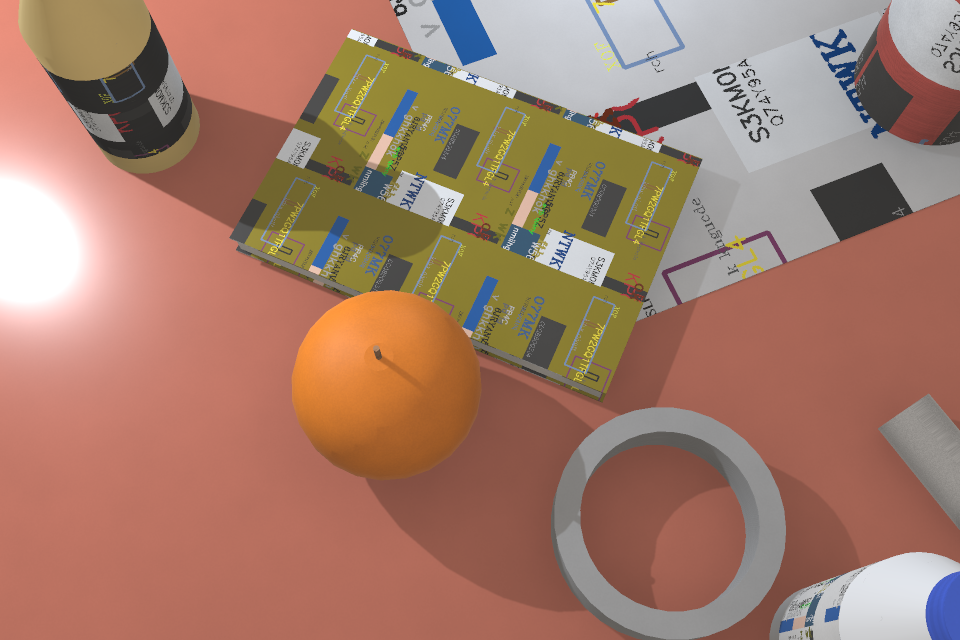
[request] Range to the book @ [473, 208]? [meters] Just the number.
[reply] 0.486
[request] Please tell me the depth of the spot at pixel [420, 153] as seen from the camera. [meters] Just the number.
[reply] 0.497
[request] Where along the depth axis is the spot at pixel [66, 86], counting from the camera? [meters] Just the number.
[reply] 0.442
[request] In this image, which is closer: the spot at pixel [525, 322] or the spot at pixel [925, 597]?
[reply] spot at pixel [925, 597]
